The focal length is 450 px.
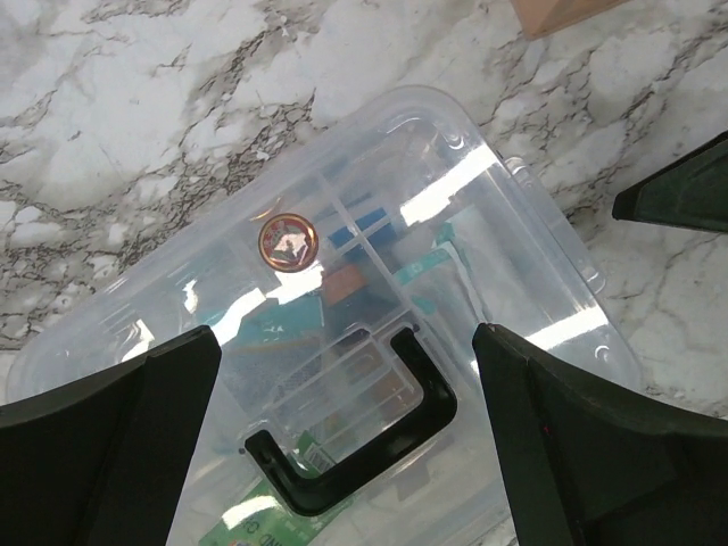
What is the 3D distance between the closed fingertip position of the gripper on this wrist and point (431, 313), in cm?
5.0

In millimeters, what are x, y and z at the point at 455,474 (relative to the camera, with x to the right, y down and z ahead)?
(40, 89, 203)

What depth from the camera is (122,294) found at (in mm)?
173

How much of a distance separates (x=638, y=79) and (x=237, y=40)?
0.280 metres

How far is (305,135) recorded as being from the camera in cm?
30.3

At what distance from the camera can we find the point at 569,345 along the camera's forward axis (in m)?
0.190

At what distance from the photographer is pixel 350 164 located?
6.89 inches

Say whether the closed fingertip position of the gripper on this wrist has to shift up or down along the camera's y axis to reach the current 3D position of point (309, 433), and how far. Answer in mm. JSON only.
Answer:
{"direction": "down", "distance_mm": 43}

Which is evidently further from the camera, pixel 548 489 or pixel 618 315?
pixel 618 315

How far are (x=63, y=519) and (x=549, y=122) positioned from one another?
12.95 inches

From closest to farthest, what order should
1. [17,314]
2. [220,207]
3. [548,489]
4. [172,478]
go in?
[548,489], [172,478], [220,207], [17,314]

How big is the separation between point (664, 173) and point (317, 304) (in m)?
0.133

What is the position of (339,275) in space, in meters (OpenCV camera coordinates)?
(-0.011, -0.001, 0.179)

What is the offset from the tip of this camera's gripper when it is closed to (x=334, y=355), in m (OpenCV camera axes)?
(-0.006, 0.012, 0.028)

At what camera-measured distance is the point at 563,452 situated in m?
0.087

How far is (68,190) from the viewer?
0.299 meters

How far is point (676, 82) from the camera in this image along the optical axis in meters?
0.310

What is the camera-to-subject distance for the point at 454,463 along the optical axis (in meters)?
0.201

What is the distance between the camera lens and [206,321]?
176 mm

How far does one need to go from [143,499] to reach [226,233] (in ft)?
0.334

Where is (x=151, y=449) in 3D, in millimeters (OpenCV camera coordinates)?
(-50, 40, 103)

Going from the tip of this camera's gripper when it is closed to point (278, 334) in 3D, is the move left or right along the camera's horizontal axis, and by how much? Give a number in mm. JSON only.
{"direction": "left", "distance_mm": 28}

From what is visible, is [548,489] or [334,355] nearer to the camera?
[548,489]

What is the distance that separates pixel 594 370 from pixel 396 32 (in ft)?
0.822

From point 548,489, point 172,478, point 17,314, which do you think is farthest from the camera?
point 17,314

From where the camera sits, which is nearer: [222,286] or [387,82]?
[222,286]

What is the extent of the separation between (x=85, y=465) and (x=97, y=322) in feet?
0.358
